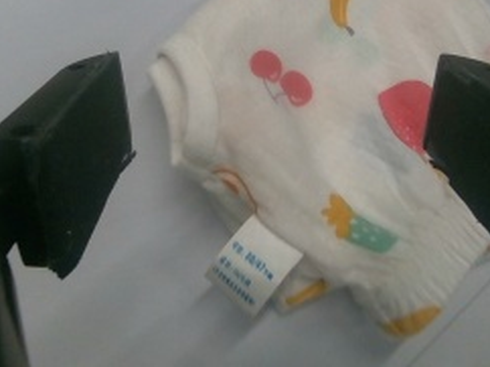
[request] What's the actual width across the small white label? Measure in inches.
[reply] roughly 0.8 inches
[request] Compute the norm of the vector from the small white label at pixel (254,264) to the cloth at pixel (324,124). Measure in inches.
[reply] roughly 2.6 inches
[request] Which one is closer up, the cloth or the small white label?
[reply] the small white label
